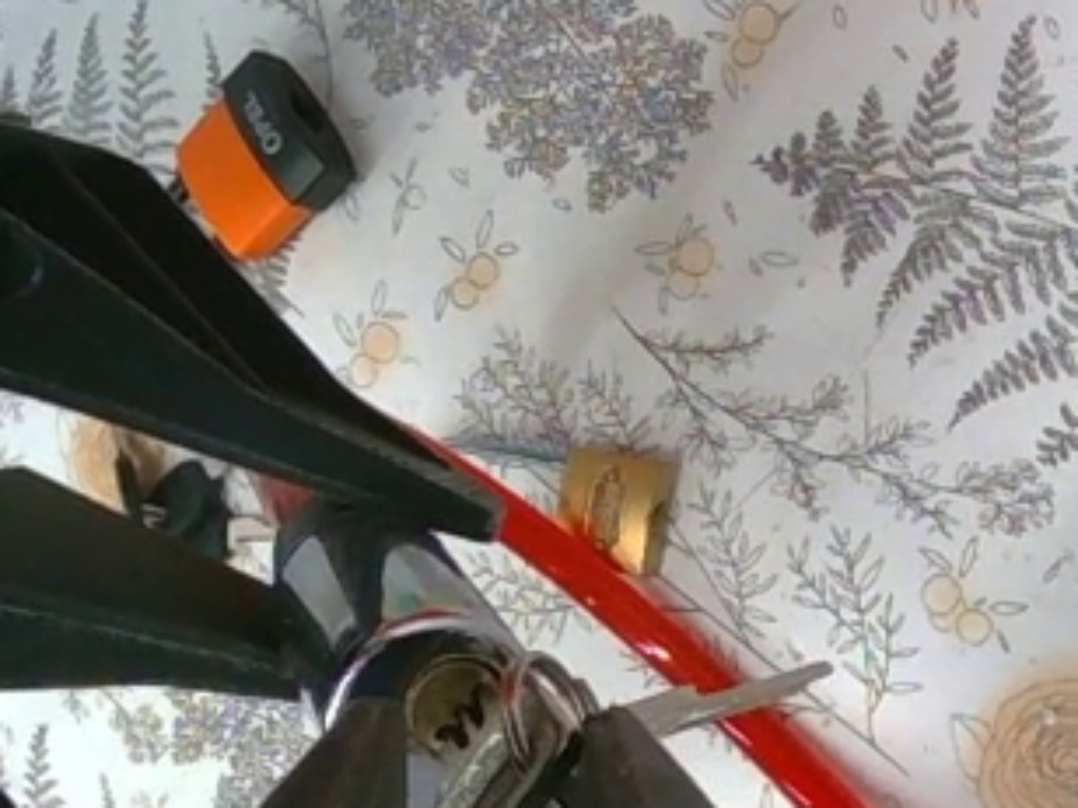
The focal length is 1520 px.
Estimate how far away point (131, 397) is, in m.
0.177
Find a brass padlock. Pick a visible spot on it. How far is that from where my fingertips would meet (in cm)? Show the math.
Where the fingertips would meet: at (492, 735), depth ≈ 14.9 cm
Brass padlock: at (617, 498), depth ≈ 38.3 cm
Ahead = object depth − fingertip depth = 38.3 − 14.9 = 23.4 cm
Right of the fingertips ≈ 3.0 cm
Down from the fingertips ≈ -3.1 cm
Straight-line distance = √(ahead² + right² + down²) = √(23.4² + 3.0² + (-3.1)²) = 23.8 cm
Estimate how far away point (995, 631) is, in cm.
35.2
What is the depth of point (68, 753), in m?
0.480
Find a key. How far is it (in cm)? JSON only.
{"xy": [509, 746], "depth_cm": 16.3}
